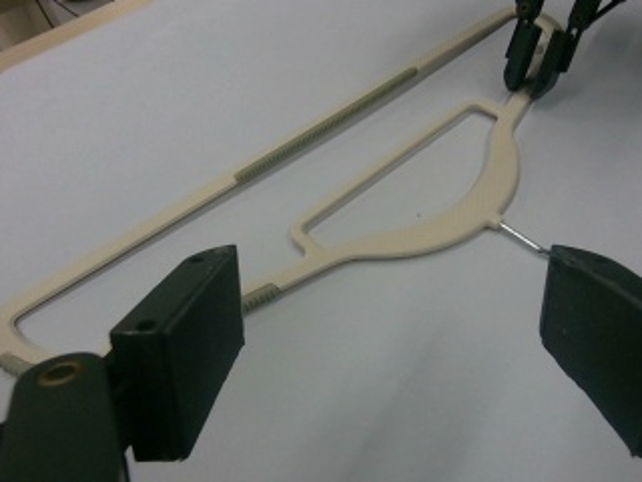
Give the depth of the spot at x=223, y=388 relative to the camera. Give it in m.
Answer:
0.179 m
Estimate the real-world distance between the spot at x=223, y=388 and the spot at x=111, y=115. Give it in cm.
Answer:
22.9 cm
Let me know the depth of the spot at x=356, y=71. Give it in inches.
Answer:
12.7 in
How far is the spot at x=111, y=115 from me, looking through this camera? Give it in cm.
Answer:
31.7 cm
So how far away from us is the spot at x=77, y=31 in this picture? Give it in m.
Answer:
0.458 m
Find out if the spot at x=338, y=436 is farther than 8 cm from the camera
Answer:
yes
